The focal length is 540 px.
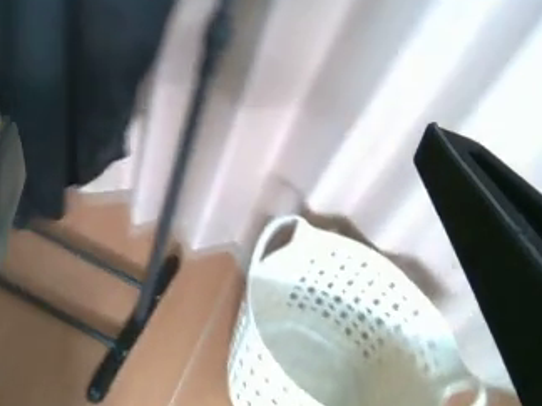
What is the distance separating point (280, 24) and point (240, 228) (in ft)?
2.057

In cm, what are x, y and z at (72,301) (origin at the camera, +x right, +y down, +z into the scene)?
(-43.9, 22.1, 115.5)

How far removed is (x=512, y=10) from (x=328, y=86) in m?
0.317

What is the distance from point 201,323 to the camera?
123.7cm

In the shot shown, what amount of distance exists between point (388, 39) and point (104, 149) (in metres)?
0.514

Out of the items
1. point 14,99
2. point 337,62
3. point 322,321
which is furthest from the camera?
point 322,321

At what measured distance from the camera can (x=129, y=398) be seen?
1.087m

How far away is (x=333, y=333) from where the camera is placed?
132.1cm

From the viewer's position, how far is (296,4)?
3.001ft

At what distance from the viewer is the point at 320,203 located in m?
1.296

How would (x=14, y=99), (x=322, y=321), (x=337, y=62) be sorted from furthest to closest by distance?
1. (x=322, y=321)
2. (x=337, y=62)
3. (x=14, y=99)

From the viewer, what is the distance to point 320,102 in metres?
1.079

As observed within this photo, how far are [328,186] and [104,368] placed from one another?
0.625 meters

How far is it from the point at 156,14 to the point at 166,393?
791 mm

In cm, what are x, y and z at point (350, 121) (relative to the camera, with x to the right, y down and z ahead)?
(15.2, -16.3, 110.0)

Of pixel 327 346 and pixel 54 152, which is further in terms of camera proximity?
pixel 327 346

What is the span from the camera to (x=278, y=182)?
1.275 m

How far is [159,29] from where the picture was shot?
669mm

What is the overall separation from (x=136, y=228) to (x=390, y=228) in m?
0.593

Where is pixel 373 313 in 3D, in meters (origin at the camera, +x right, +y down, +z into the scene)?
(0.218, 0.241, 1.255)

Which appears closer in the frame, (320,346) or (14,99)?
(14,99)

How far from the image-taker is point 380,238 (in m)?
1.275
